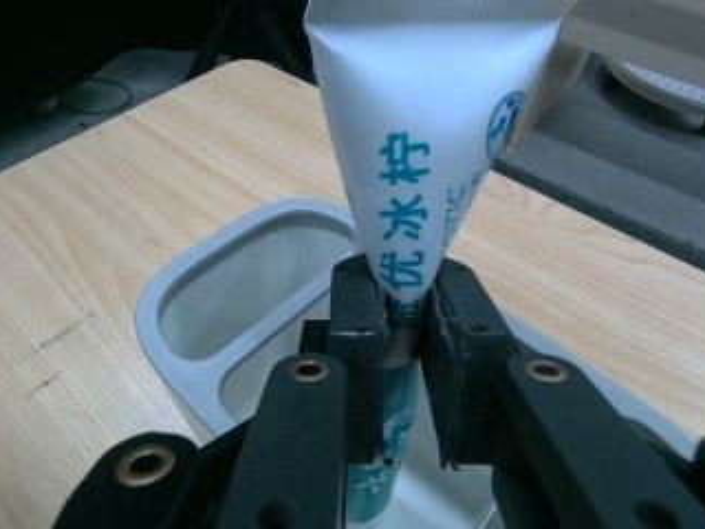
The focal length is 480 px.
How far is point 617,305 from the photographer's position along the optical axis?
0.286m

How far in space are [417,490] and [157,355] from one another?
139mm

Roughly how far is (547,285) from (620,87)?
5.759 feet

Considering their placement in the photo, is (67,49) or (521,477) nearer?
(521,477)

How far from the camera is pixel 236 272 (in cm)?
16.4

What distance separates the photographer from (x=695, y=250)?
1186 mm

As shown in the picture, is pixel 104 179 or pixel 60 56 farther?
pixel 60 56

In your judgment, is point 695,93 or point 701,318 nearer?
point 701,318

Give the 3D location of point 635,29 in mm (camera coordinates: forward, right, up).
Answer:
(1070, 641, 531)

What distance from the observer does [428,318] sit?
3.61 inches

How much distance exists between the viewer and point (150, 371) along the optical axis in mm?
242

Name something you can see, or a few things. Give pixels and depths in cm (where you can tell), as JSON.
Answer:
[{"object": "white toothpaste tube", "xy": [417, 133]}, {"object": "pale grey holder", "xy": [166, 307], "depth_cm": 14.1}]

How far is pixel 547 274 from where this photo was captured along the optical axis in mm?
299

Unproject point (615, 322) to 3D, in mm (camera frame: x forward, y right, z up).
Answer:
(277, 154, -34)

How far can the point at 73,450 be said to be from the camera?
0.703 ft

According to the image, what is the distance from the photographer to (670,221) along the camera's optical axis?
1.248 metres

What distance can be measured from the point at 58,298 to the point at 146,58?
5.671ft

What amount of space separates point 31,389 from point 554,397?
9.95 inches
